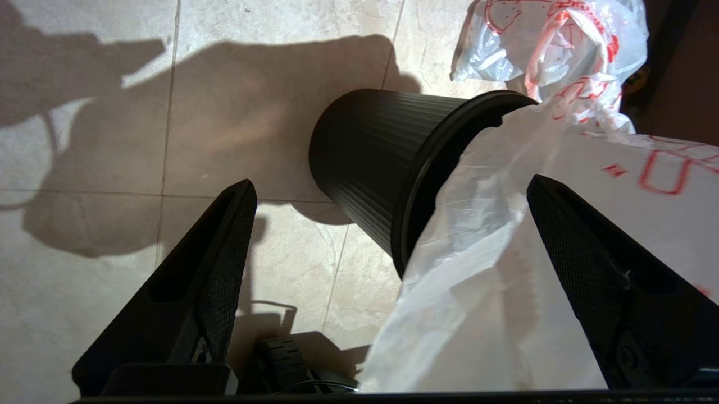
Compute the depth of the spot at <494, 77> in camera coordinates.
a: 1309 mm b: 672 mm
b

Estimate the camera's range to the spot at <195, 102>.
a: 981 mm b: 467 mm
b

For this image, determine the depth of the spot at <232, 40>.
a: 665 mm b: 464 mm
b

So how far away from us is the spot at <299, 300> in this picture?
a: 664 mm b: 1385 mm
a

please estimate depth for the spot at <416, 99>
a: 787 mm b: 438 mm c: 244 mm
b

